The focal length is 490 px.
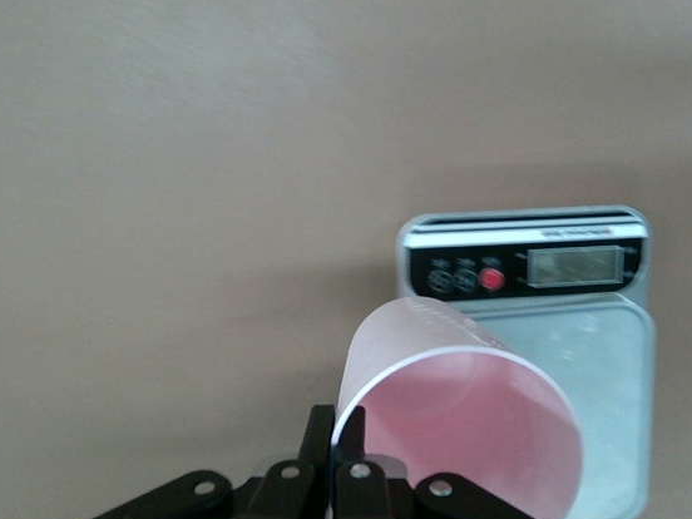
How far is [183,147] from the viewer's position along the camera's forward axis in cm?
27.4

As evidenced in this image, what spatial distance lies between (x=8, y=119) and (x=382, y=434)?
0.257 meters

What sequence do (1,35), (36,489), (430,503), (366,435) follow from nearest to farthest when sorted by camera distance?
1. (430,503)
2. (366,435)
3. (1,35)
4. (36,489)

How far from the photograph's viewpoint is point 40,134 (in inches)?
10.65

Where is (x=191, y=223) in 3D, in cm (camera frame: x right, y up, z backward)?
(-8.9, 2.1, -28.3)

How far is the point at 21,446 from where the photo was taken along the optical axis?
1.012 feet

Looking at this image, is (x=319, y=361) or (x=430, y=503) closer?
(x=430, y=503)

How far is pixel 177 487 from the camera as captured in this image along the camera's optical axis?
0.369ft

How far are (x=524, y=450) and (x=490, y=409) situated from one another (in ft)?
0.087

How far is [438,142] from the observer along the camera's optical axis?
27.7 centimetres

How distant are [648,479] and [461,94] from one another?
287 mm

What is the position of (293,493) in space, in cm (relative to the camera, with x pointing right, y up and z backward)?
(-1.2, -5.3, -11.1)

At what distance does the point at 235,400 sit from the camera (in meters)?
0.306

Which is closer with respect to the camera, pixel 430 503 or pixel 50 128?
pixel 430 503

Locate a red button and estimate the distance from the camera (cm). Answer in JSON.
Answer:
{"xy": [492, 280], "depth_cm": 26.9}

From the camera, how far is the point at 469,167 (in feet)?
0.918

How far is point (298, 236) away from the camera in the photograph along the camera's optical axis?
286 mm

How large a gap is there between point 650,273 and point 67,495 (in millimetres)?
395
